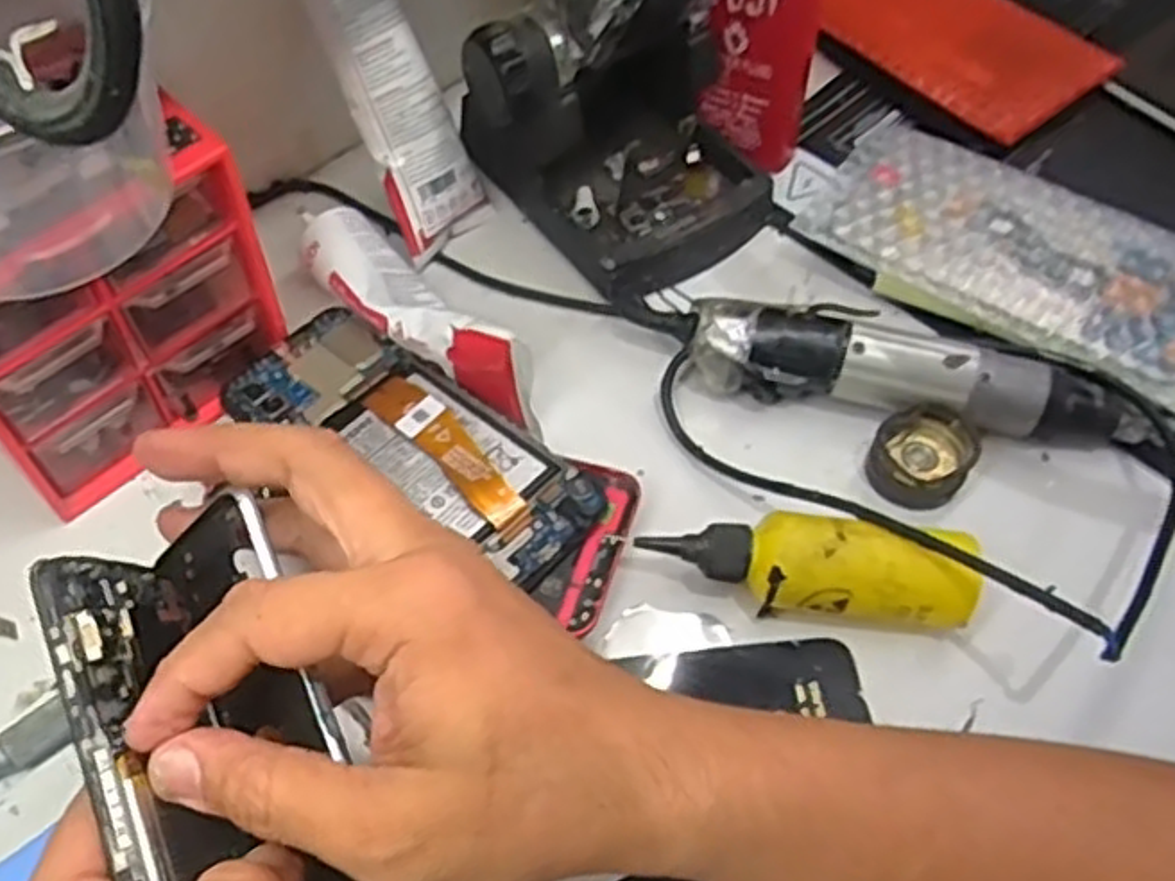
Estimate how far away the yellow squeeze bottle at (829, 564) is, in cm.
37.5
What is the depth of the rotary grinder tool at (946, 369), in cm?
42.6
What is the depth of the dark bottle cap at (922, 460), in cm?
41.3
